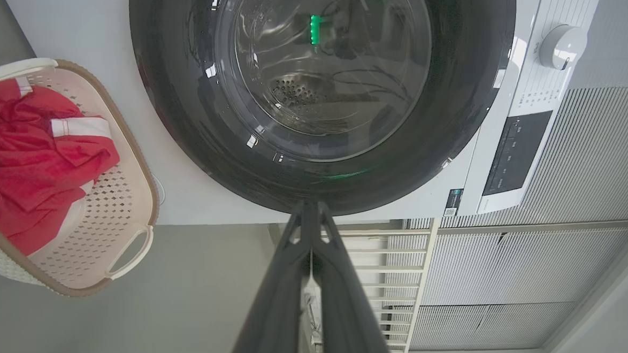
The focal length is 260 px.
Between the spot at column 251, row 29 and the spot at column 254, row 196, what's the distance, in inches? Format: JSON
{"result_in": 10.3}
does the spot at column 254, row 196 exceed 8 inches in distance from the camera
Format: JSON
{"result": true}
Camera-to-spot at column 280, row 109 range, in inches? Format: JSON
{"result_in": 17.2}
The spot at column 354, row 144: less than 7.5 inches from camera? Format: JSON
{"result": false}
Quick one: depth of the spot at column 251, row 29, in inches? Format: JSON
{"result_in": 14.7}
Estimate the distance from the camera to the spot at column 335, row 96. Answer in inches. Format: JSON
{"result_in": 16.5}
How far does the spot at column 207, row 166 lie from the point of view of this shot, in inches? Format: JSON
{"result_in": 16.7}
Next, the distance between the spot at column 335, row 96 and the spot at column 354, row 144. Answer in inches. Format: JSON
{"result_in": 3.3}
